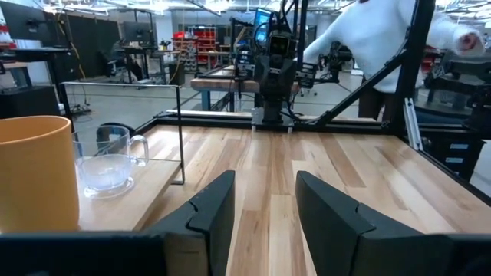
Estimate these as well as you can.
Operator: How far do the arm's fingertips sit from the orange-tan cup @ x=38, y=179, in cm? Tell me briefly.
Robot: From the end effector fingertips to the orange-tan cup @ x=38, y=179 it is 22.2 cm.
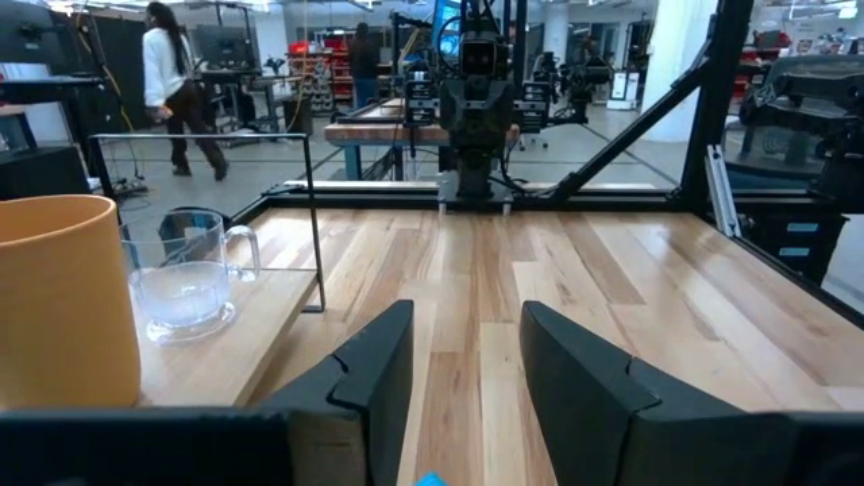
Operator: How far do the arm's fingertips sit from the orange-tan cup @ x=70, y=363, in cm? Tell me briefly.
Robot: From the end effector fingertips to the orange-tan cup @ x=70, y=363 it is 22.9 cm.
